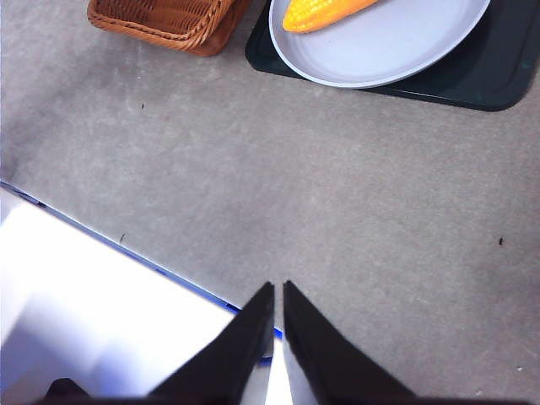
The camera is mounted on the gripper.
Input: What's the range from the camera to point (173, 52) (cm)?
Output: About 45.5 centimetres
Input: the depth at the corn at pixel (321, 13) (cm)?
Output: About 35.4 centimetres
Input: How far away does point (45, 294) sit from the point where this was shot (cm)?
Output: About 40.9 centimetres
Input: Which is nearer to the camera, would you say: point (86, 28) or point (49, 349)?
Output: Point (49, 349)
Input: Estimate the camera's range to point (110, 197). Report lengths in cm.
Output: About 42.0 centimetres
